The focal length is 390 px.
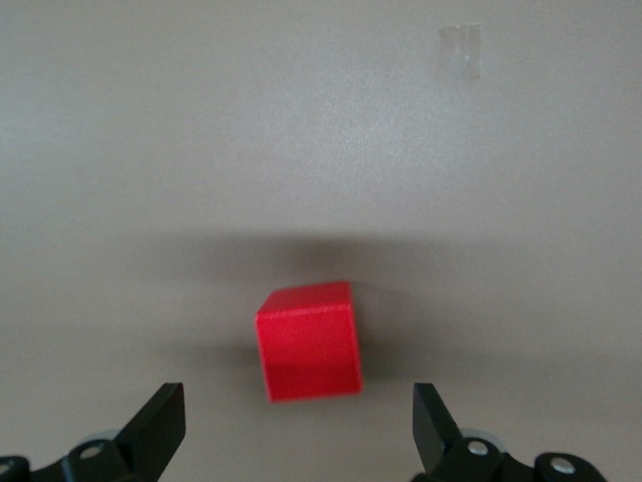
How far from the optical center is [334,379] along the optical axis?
0.19 m

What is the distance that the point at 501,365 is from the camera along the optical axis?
233mm

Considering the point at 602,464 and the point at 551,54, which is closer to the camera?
the point at 551,54

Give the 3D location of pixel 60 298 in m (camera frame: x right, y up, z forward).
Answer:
(-0.166, -0.033, 0.242)

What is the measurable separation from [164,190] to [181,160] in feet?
0.07

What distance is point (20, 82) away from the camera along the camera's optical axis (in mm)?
227

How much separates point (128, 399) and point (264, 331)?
5.01 inches

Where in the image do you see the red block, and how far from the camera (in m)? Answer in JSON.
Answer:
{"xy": [309, 341], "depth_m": 0.188}

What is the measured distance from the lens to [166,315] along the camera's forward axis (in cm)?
24.0

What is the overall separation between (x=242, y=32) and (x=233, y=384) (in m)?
0.21

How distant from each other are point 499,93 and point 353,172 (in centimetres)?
9.1

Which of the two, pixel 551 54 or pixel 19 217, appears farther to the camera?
pixel 19 217

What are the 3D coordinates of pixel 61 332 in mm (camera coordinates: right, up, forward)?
(-167, -56, 245)

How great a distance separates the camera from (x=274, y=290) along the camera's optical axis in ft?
0.77

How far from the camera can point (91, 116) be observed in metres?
0.23

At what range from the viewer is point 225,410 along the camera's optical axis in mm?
246

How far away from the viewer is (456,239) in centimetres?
22.6
